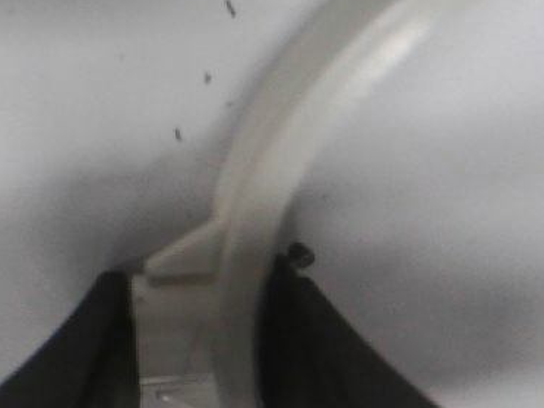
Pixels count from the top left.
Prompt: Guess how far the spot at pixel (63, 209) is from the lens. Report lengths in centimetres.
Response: Roughly 11.6 cm.

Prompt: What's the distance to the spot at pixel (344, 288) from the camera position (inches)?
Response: Somewhere near 5.1 in.

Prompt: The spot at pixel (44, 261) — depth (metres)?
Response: Somewhere near 0.119 m.

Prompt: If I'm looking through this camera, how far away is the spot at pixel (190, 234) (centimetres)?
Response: Roughly 11.8 cm.

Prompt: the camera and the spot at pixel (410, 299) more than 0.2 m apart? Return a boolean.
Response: false

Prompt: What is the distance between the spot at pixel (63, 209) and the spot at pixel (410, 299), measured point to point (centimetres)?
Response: Roughly 6.4 cm in a straight line.

